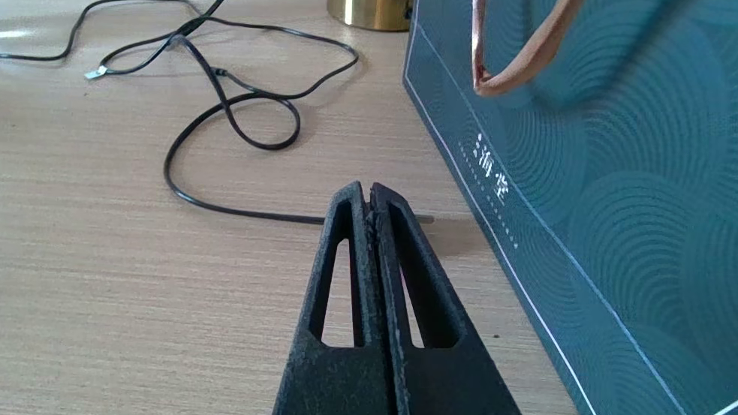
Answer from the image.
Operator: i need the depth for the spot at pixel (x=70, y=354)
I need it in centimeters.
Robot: Approx. 23.2 centimeters.
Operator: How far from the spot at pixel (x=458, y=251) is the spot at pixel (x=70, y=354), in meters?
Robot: Approx. 0.223 meters.
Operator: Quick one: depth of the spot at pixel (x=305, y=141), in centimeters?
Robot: Approx. 35.9 centimeters.
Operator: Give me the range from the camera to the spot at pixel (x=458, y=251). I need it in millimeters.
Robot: Approx. 302 millimeters.
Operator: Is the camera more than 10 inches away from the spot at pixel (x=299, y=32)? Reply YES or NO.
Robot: YES.
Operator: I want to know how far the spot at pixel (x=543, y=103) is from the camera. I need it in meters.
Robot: Approx. 0.230 meters.
